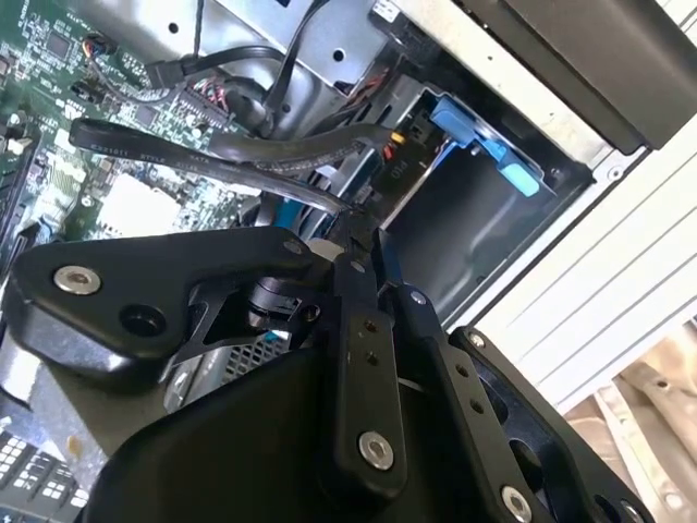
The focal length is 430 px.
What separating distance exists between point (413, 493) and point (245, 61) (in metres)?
0.266

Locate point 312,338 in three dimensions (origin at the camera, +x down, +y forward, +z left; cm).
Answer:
(1.8, 9.7, 0.8)

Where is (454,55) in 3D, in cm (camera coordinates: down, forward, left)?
(-6.2, 12.9, -3.2)

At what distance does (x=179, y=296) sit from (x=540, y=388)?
432 millimetres

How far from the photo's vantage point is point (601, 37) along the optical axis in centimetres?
12.7

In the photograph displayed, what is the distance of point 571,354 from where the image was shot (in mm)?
407

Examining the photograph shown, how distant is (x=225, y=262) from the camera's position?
91mm

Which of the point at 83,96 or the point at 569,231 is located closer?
the point at 569,231

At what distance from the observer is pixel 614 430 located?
589 millimetres

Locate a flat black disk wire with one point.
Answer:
(273,154)

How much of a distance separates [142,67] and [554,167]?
0.243 metres

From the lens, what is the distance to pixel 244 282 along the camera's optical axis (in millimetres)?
97

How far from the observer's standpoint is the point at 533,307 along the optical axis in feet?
1.237

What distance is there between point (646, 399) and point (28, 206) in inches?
30.88

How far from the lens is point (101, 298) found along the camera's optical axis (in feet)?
0.224

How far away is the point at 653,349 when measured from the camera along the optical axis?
696 mm

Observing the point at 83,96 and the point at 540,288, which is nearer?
the point at 83,96

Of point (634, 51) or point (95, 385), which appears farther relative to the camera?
point (634, 51)
